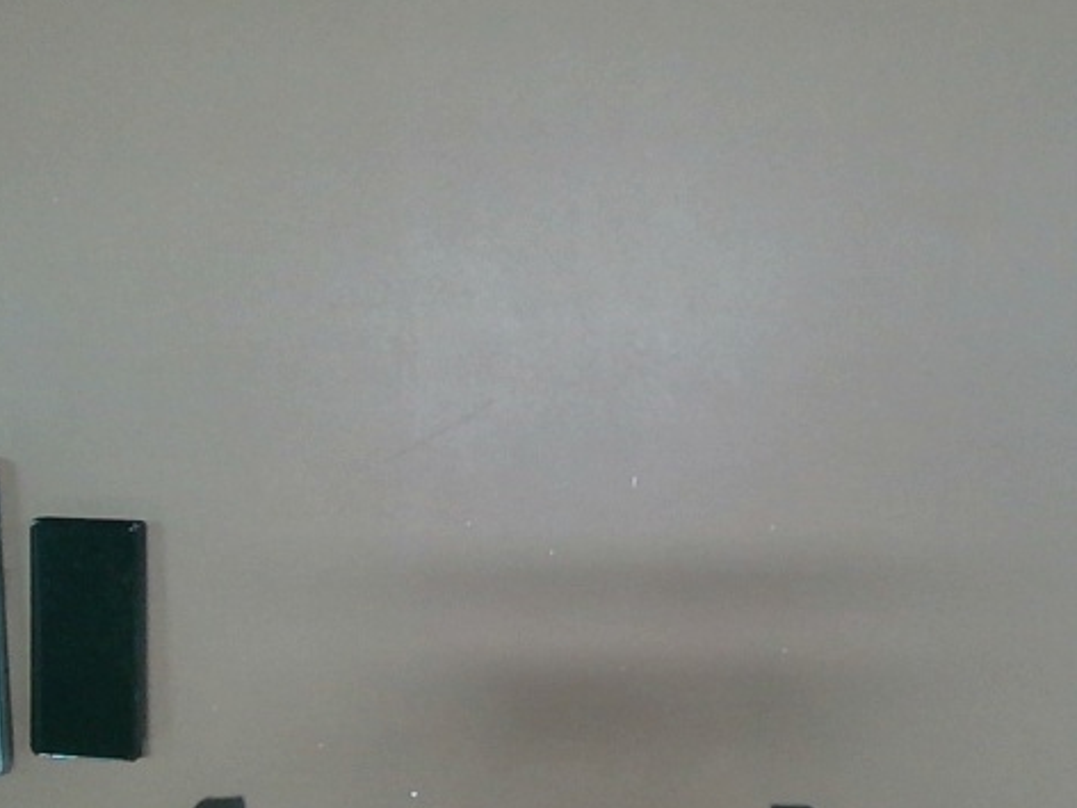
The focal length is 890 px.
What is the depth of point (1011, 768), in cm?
56.6
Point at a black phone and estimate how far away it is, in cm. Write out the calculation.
Pixel: (87, 635)
Edges: (88, 519), (88, 756)
Size in pixels = 756 − 519 = 237 px
True size ≈ 15.7 cm
Distance from the camera = focal length × true size ÷ size in pixels = 890 × 15.7 ÷ 237 = 59.0 cm
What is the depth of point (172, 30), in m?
0.541
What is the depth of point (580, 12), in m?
0.534
